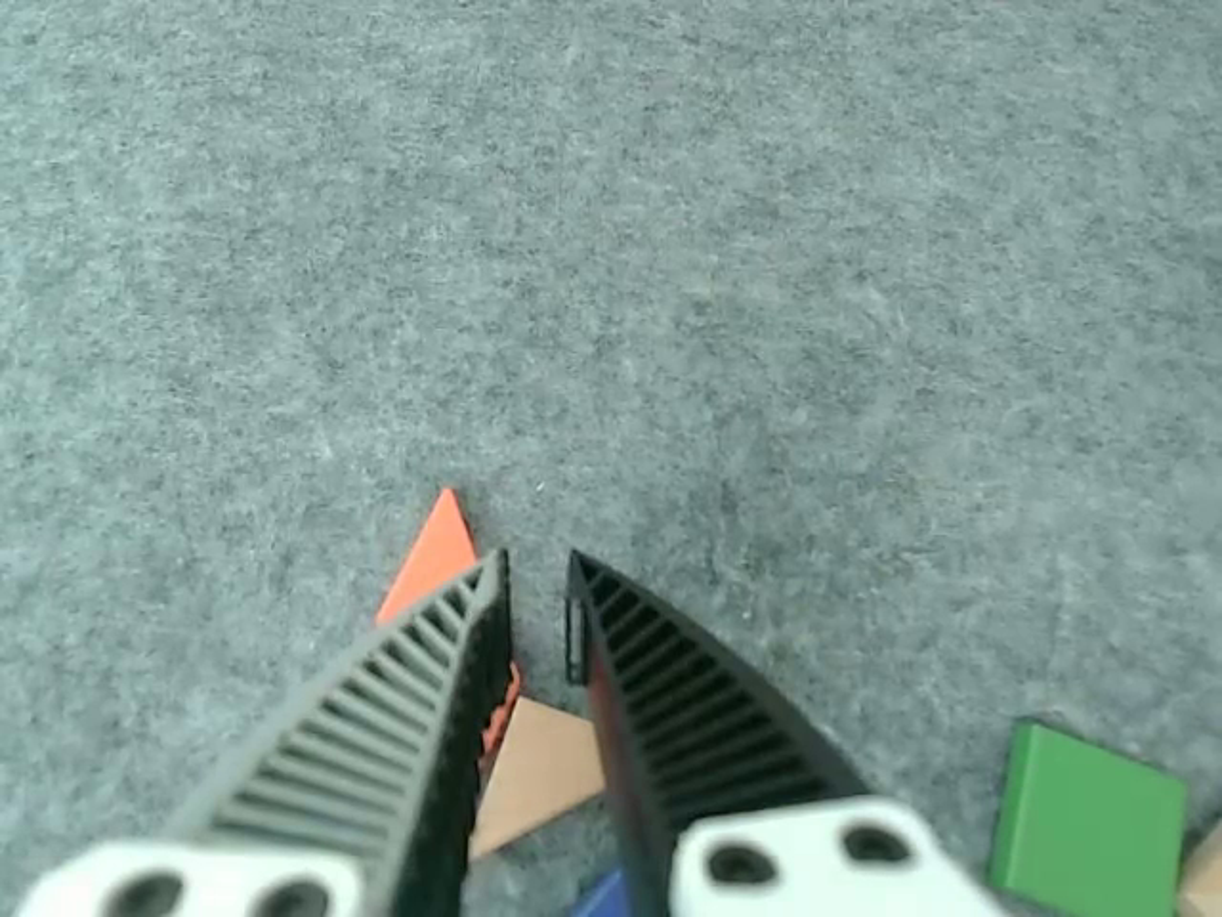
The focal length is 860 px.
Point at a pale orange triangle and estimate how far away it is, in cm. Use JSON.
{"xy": [548, 768], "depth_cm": 17.5}
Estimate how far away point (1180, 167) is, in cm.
26.9
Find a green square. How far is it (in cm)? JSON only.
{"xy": [1093, 820], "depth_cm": 18.3}
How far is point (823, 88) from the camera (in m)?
0.269
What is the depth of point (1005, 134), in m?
0.268
